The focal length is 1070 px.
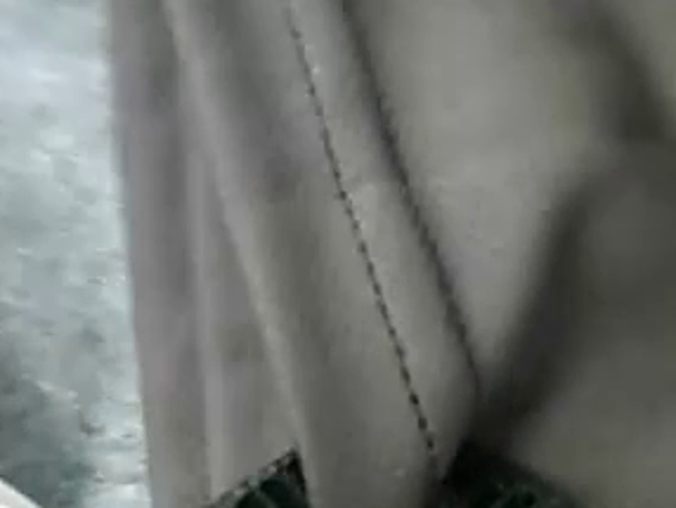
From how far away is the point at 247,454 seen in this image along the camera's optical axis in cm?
13.0

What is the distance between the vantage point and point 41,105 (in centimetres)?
14.0

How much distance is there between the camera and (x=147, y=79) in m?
0.132

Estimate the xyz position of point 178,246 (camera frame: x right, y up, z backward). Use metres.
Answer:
(-0.019, 0.001, -0.133)

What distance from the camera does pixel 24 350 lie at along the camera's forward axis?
145 mm

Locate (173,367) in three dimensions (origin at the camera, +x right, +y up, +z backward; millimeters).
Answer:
(-20, -14, -136)

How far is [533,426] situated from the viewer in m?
0.118

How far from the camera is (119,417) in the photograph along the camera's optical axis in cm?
14.4

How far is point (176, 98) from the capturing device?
0.425 feet

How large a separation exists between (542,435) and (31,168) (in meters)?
0.072

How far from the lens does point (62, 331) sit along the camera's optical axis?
0.144 metres

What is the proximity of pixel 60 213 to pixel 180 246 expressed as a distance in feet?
0.062

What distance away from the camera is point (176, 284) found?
0.439 ft

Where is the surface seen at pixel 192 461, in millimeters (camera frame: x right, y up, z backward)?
(-18, -26, -138)

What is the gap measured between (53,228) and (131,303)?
0.014 m
